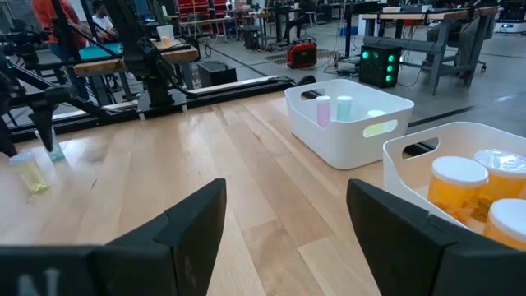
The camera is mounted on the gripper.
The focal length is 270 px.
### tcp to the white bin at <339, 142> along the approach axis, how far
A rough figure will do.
The fingertips would draw even with the white bin at <339, 142> after a forward move of 0.26 metres.

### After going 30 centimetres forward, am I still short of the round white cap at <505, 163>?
no

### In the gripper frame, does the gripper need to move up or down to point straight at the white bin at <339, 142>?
In the gripper's frame, pointing straight at the white bin at <339, 142> requires the gripper to move down.

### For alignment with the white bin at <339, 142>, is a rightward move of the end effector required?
yes

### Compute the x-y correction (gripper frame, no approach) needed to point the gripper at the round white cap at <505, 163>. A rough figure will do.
The alignment correction needed for the round white cap at <505, 163> in the tool frame is 0.23 metres right and 0.05 metres down.

